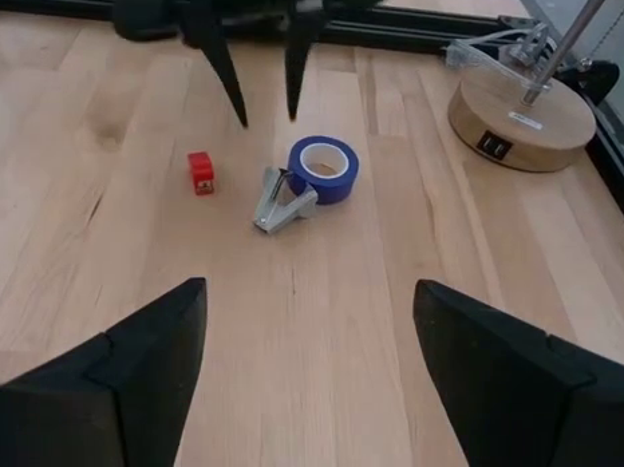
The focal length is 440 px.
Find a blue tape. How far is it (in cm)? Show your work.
Location: (334, 186)
Edge pixels: (288, 170), (358, 170)
Size in the image = 358 - 288 = 70 px
Physical size ≈ 6.0 cm
Distance from the camera = focal length · physical size / size in the image = 440 · 6.0 / 70 = 37.7 cm
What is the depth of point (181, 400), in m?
0.087
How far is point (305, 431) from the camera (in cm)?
26.7
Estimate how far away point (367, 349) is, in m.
0.303
